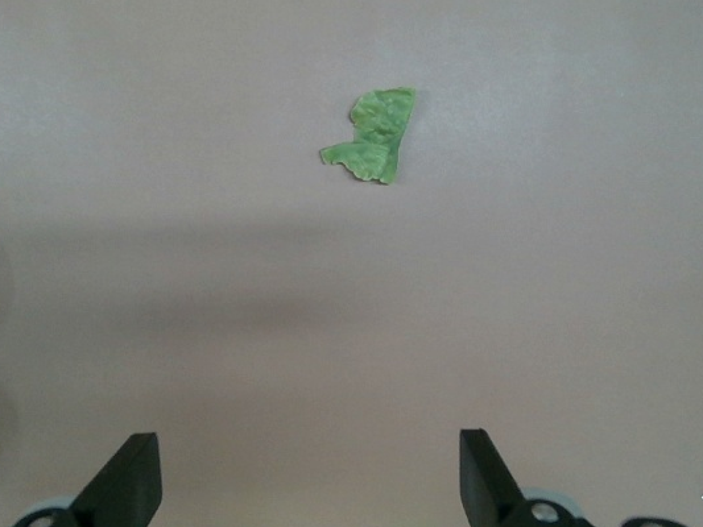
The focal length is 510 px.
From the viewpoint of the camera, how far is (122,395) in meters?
0.65

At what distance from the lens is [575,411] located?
63.6 cm

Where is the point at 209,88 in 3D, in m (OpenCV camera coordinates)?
(-0.159, -0.196, 0.563)

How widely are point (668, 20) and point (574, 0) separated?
102 mm

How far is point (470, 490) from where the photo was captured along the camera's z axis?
0.14 m

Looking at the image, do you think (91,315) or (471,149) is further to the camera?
(91,315)

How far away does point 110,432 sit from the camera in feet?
2.16

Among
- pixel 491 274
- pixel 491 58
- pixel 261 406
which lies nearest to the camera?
pixel 491 58

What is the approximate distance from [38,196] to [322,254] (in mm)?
344

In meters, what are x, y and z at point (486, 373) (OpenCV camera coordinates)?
(0.164, 0.135, 0.628)

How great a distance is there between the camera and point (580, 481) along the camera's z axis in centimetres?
65.8

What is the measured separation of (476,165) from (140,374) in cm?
48.3

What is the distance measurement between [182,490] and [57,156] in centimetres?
45.2

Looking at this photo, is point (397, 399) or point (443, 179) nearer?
point (443, 179)

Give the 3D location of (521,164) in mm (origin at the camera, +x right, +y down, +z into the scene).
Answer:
(191, -112, 573)

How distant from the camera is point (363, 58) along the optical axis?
55.3 cm

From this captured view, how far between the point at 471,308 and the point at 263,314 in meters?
0.25

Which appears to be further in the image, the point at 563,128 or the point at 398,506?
the point at 398,506

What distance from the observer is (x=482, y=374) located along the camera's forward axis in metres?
0.63

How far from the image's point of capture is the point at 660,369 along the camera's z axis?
622mm

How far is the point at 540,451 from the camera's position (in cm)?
64.9

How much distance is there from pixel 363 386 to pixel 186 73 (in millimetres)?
422

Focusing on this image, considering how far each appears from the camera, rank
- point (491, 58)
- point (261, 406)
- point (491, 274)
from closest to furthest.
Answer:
point (491, 58), point (491, 274), point (261, 406)
